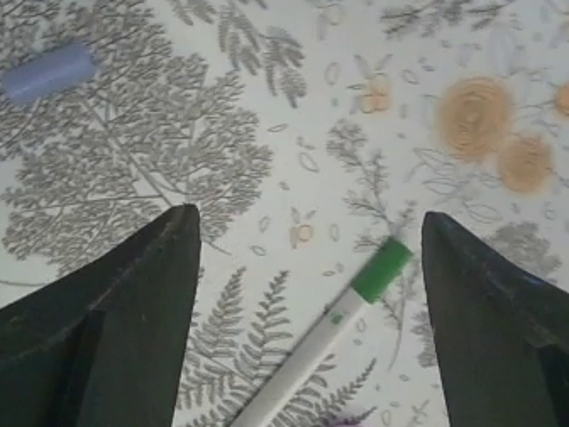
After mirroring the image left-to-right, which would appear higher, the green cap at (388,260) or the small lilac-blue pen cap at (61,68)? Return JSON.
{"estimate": "the small lilac-blue pen cap"}

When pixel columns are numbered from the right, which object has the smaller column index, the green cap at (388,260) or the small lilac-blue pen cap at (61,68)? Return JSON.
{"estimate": "the green cap"}

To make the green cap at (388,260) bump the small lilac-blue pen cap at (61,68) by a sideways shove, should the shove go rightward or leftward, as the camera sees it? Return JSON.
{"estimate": "leftward"}

